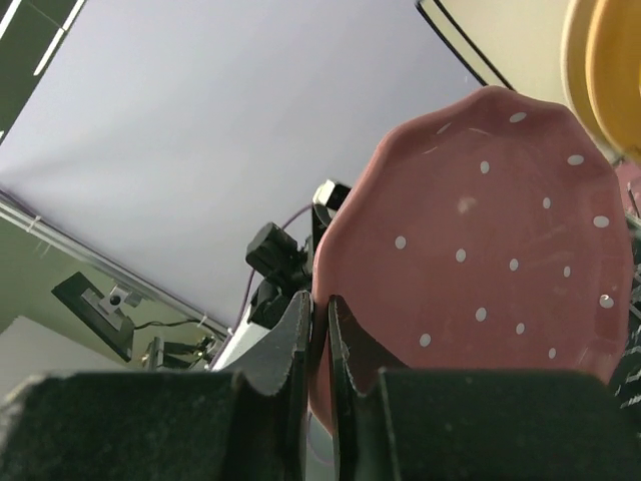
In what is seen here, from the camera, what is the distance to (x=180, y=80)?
0.771 meters

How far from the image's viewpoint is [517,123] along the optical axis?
18.3cm

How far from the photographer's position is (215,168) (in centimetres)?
85.1

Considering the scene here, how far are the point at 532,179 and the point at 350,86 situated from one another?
68.6 centimetres

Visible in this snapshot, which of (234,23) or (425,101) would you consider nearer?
(234,23)

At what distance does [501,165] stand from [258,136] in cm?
70.7

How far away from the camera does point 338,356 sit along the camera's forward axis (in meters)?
0.083

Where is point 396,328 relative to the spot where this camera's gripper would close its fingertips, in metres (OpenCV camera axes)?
(0.033, 0.017, 0.023)

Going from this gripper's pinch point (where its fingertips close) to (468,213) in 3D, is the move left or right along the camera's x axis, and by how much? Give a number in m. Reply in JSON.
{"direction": "right", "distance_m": 0.070}

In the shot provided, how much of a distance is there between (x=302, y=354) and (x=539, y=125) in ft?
0.549

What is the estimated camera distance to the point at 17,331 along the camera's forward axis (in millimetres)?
2132

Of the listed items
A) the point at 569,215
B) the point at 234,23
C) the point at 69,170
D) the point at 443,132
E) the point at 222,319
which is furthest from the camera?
the point at 222,319

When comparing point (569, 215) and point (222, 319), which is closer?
point (569, 215)

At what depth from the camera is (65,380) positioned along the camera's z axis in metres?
0.033

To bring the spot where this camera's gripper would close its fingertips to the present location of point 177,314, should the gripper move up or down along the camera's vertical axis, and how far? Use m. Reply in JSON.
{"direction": "down", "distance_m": 0.150}

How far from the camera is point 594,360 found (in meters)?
0.209

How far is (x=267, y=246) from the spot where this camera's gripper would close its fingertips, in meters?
0.426

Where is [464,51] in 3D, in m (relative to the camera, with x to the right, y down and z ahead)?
(0.123, -0.170, 0.342)

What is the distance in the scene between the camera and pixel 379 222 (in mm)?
166

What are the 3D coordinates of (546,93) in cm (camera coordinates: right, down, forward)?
(18.2, -12.4, 31.9)

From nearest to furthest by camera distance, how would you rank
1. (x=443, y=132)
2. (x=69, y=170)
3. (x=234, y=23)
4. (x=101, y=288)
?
(x=443, y=132) < (x=234, y=23) < (x=69, y=170) < (x=101, y=288)

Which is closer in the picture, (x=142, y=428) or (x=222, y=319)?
(x=142, y=428)

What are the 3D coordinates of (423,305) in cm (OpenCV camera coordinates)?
(4.5, 2.7, 17.9)

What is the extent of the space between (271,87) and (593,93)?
656mm

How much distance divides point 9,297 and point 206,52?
2267mm

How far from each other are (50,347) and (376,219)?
105.38 inches

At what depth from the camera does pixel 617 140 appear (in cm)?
25.7
